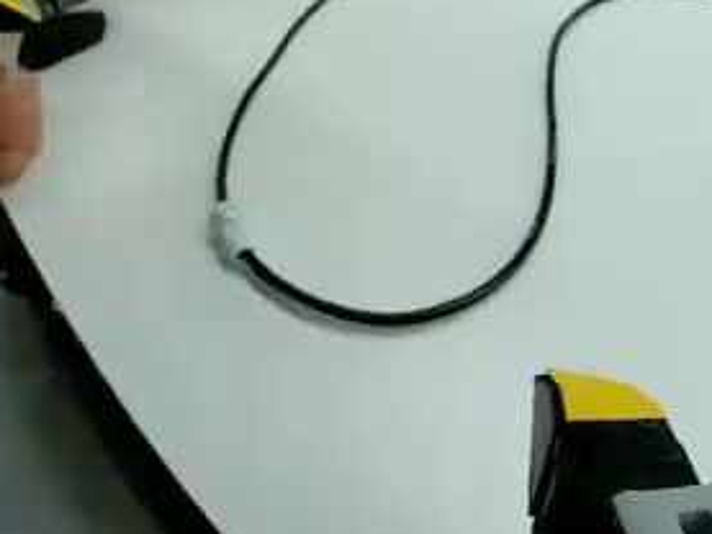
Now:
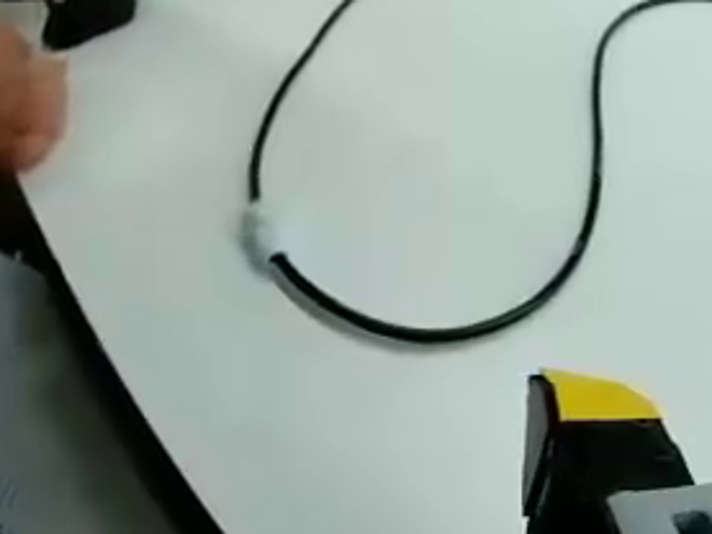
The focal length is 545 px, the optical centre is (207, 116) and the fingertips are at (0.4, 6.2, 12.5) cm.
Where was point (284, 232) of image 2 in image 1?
[251, 229]
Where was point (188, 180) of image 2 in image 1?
[159, 188]
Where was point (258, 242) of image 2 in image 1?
[226, 240]
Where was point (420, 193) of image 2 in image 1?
[380, 187]
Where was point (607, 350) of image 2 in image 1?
[567, 328]
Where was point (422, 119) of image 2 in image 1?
[382, 118]
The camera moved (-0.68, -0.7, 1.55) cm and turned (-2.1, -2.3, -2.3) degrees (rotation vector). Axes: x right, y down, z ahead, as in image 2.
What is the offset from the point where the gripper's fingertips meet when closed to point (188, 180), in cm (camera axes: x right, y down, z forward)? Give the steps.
In image 1: (159, 188)
Lens distortion: small
With the camera's turn undone = (159, 188) rotated by (2.1, 2.3, 2.3) degrees = (179, 166)
Shift in y = 166 - 180 = -14 px
Pixels from centre = 166 - 116 = 50 px
Depth = (focal length × move down - pixels from centre × move ahead) / shift = (545 × (-0.7) - 50 × 1.55) / (-14) = (-381.5 - 77.5) / (-14) = -459 / (-14) = 32.8 cm
Right of the camera = (x - centre x) × depth / focal length = (188 - 207) × 32.8 / 545 = -1.1 cm
Down from the camera = (y - centre y) × depth / focal length = (180 - 116) × 32.8 / 545 = 3.9 cm
From the fingertips = (right, down, depth) - fingertips = (-1.1, 3.9, 32.8) - (0.4, 6.2, 12.5) = (-1.5, -2.3, 20.3) cm
Between the fingers? no
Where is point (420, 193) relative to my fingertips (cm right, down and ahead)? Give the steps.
In image 1: (380, 187)
Lens distortion: too large to triangulate
Depth ≈ 27.6 cm
Right of the camera ≈ 11.4 cm
Down from the camera ≈ 4.2 cm
From the fingertips = (right, down, depth) - fingertips = (11.4, 4.2, 27.6) - (0.4, 6.2, 12.5) = (11.0, -2.0, 15.1) cm
Between the fingers? no
